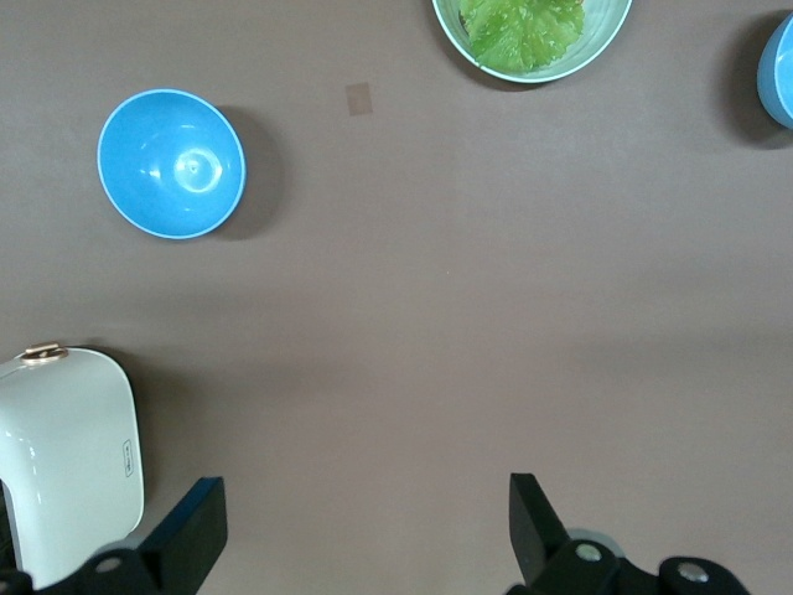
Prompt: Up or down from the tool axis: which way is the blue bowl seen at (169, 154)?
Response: It's up.

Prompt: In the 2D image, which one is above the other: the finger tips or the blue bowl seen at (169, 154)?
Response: The blue bowl seen at (169, 154) appears above the finger tips in the 2D image.

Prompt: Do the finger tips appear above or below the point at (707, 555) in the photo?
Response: In the photo, the finger tips are above the point at (707, 555).

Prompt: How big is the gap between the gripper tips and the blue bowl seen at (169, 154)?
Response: My estimate: 444 millimeters.

